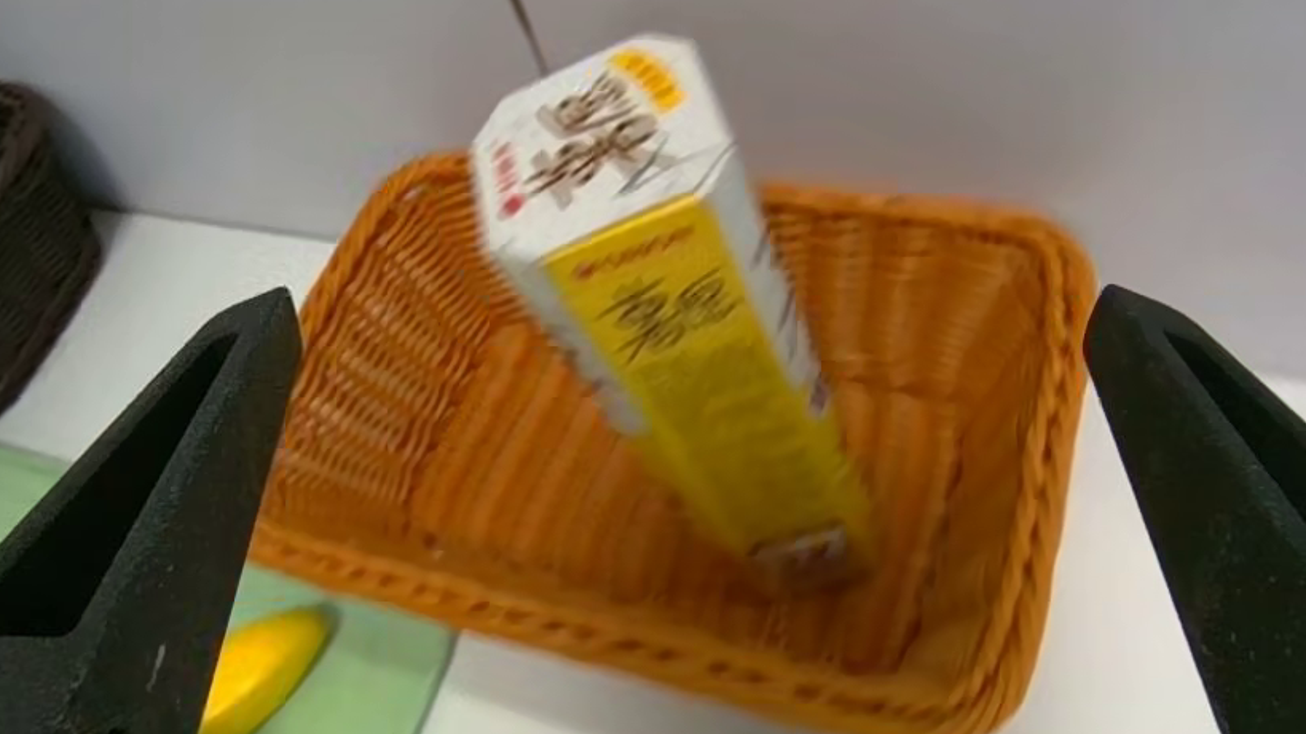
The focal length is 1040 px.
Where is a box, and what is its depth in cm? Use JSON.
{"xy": [624, 233], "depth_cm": 22.3}
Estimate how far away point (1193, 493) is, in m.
0.097
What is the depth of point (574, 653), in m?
0.323
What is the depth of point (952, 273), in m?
0.389
